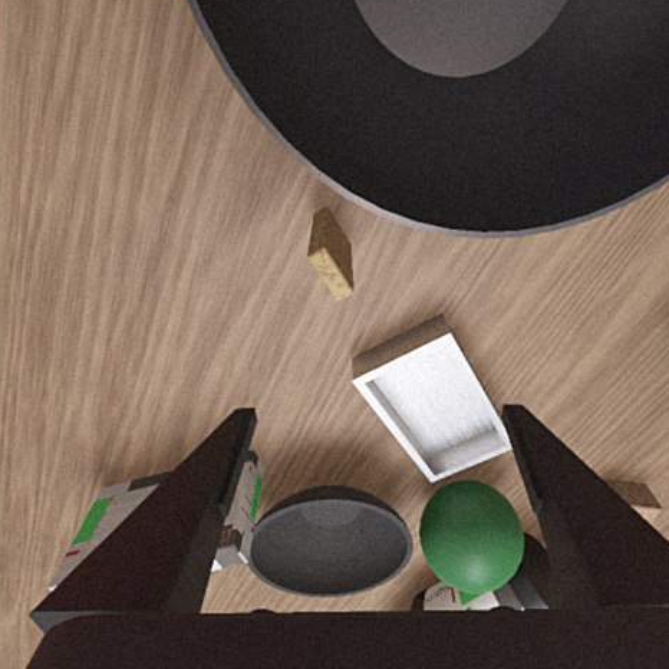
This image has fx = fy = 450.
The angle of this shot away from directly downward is 33°.
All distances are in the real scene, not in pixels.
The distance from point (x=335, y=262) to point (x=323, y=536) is 24.1 centimetres.
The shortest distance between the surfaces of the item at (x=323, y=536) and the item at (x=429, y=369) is 2.9 centimetres.
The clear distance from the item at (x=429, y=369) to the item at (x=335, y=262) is 5.8 centimetres.
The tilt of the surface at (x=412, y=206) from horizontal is 84°.
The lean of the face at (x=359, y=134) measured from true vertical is 29°.
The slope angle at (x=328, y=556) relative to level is 43°.
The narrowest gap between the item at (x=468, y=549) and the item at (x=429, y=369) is 1.4 centimetres.
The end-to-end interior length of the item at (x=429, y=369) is 8.8 centimetres.
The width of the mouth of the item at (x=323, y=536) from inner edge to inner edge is 10.1 centimetres.
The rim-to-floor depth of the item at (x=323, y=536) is 3.3 centimetres.
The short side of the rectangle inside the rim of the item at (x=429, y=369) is 4.8 centimetres.
